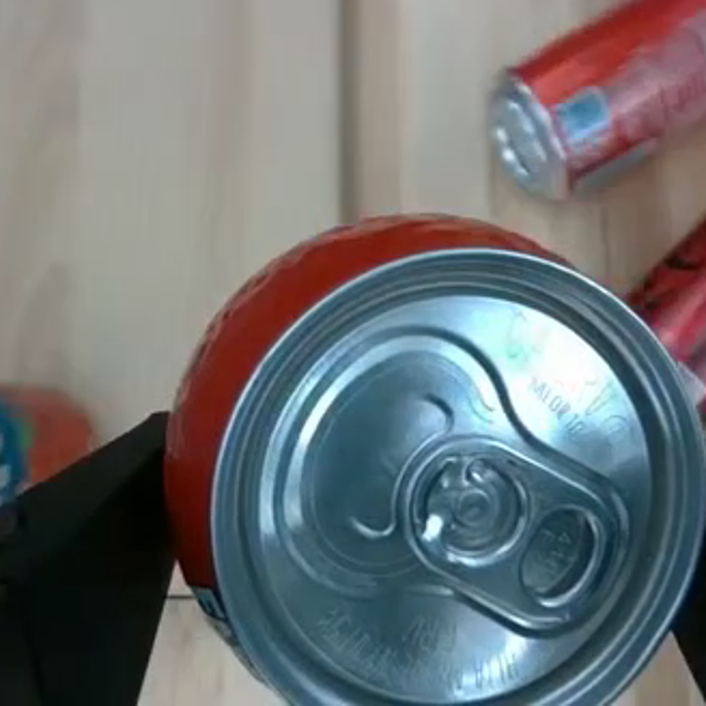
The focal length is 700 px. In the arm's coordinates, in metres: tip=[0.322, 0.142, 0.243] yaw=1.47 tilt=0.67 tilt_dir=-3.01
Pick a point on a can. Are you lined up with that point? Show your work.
Can: pixel (435, 448)
Going straight down, the gripper lands at: (404, 446)
Error right in the image ≈ 0.006 m
Error up in the image ≈ -0.004 m
Image right, in the arm's axes = (cos(yaw), sin(yaw)) = (cos(1.47), sin(1.47)) = (0.101, 0.995)
Image up, in the arm's axes = (-sin(yaw), cos(yaw)) = (-0.995, 0.101)
Move = error right × image right + error up × image up = 0.006 × (0.101, 0.995) + (-0.004) × (-0.995, 0.101) = (0.005, 0.006) m
Goal = tip + move = (0.322, 0.142) + (0.005, 0.006) = (0.327, 0.148) m
Length of the move = √(0.005² + 0.006²) = 0.008 m
Lined up (within 0.02 m)? 0.008 < 0.02, so yes
